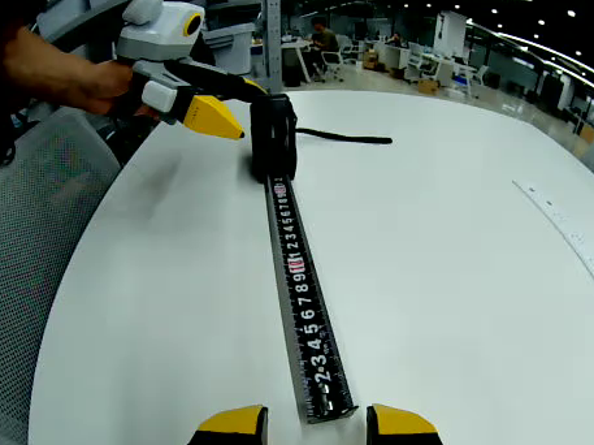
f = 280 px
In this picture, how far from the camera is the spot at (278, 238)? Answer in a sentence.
The camera is 206 mm from the spot at (278, 238).
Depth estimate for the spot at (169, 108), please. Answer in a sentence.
I'd estimate 182 mm.
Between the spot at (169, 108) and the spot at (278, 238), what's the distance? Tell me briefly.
Approximately 134 mm.
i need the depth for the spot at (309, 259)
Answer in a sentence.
I'd say 187 mm.
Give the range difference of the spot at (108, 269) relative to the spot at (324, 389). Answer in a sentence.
It's 89 mm farther away.
